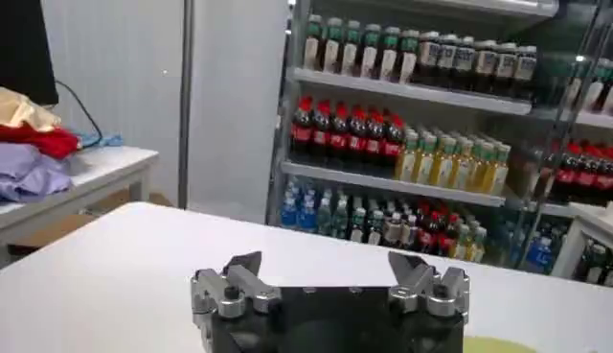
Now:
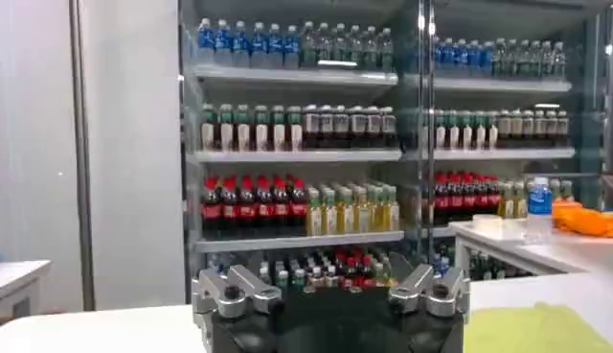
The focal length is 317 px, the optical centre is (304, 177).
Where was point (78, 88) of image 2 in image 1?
out of view
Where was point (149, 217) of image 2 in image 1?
[240, 127]
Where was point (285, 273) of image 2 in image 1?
[363, 212]
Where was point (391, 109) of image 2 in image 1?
[534, 50]
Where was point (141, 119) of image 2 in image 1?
[244, 26]
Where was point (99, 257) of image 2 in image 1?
[193, 155]
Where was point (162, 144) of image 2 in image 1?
[260, 55]
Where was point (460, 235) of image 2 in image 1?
[580, 219]
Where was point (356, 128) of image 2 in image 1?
[482, 67]
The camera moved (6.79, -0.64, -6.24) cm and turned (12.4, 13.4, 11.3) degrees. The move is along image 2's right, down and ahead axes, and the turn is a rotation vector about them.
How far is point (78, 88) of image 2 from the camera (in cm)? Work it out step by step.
Same point in image 1: out of view, so can't triangulate
Depth ≈ 171.1 cm
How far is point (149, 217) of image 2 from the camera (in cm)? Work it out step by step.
Same point in image 1: (240, 127)
Lens distortion: small
Without the rotation = (240, 127) rotated by (-12.4, -13.4, -11.3) degrees = (156, 217)
Shift in x = 156 − 149 = 7 px, too small to triangulate
Depth ≈ 178.3 cm
